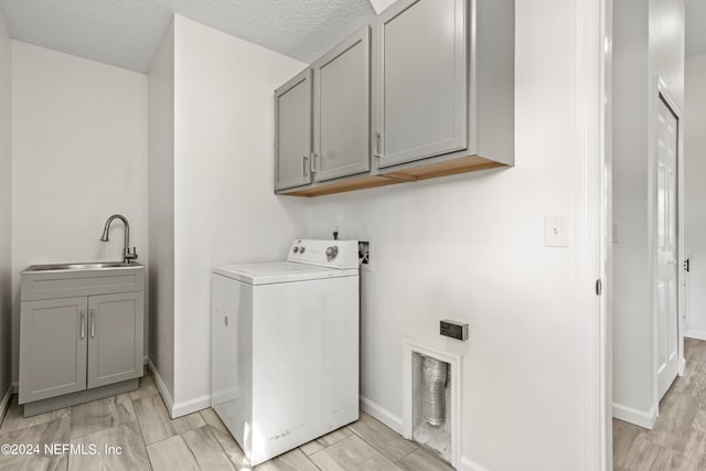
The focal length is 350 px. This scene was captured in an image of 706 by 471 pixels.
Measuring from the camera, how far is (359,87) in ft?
5.78

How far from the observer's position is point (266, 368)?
5.56ft

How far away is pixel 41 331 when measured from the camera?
6.91 ft

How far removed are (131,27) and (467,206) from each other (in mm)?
2415

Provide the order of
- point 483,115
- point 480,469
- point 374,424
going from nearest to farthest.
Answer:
point 483,115 → point 480,469 → point 374,424

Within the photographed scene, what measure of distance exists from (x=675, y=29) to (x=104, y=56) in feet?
14.2

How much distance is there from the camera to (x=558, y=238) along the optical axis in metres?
1.31

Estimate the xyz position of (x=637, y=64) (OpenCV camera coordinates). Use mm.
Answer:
(1697, -1021, 2062)

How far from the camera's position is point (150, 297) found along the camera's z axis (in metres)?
2.84

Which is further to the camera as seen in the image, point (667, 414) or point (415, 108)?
point (667, 414)

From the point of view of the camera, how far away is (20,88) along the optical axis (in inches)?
96.2

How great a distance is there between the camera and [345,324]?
2012 millimetres

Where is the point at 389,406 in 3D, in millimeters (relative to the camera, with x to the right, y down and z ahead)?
(216, 1001, 2021)

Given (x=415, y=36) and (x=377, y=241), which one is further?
(x=377, y=241)

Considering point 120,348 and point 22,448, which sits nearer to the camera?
point 22,448

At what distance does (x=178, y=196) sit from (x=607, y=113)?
220 cm

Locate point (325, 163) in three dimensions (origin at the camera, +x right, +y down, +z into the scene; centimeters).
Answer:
(-16, -42, 201)

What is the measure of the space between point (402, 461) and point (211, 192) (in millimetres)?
1899

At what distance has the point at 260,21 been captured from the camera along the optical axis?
2176mm

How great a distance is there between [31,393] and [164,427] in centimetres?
85

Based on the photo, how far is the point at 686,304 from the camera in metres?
3.68

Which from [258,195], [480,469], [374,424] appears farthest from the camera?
[258,195]

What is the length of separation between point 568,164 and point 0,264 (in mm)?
3164
